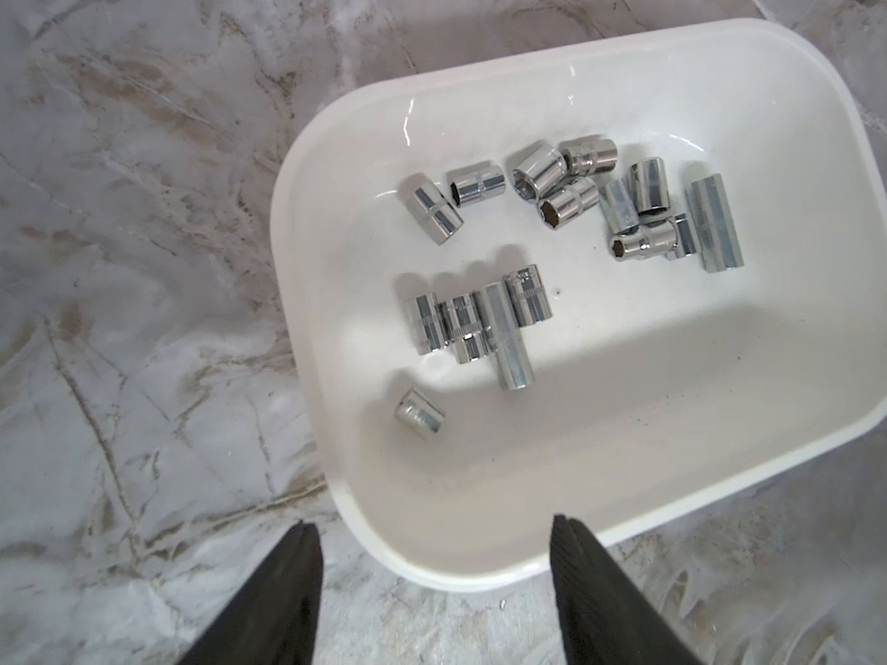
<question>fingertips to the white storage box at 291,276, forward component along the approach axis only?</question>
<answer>6.3 centimetres.</answer>
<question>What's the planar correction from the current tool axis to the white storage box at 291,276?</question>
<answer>Left: 4.7 centimetres and up: 3.4 centimetres.</answer>
